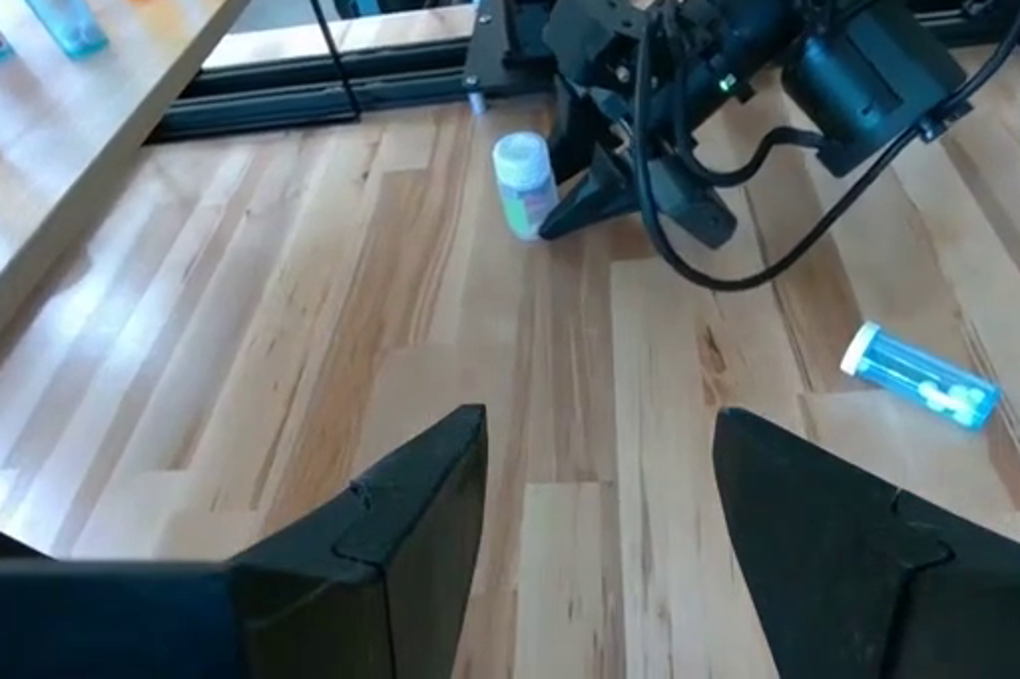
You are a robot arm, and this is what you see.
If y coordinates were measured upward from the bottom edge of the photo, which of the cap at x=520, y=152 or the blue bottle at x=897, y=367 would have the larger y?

the cap

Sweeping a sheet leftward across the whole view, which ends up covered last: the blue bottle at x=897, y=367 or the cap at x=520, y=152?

the cap

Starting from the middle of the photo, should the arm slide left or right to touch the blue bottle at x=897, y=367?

right

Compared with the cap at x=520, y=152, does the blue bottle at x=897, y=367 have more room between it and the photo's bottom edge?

no

